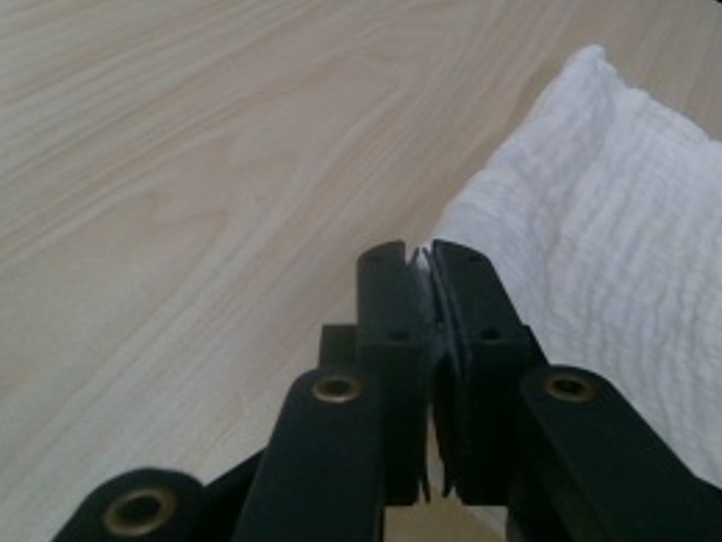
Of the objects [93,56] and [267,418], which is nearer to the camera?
[267,418]

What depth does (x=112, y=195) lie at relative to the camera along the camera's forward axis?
193 mm

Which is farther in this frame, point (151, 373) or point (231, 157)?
point (231, 157)

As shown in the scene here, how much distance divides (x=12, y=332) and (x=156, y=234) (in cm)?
4.9

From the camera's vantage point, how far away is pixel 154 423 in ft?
0.515

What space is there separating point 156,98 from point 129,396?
117mm

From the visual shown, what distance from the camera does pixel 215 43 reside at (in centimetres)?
25.1

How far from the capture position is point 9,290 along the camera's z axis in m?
0.165

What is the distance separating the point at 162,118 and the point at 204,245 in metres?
0.059

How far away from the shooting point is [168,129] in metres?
0.215

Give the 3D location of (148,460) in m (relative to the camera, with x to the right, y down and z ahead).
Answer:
(-0.053, 0.047, 0.151)

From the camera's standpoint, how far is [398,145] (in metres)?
0.246

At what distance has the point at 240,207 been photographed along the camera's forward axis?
0.671 ft

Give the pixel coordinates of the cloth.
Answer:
[665,265]

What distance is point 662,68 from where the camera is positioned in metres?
0.357

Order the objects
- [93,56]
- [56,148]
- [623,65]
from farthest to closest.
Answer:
[623,65] → [93,56] → [56,148]

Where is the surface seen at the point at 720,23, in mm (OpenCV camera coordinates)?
(258, -177, 424)

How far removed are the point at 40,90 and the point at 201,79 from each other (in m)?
0.058
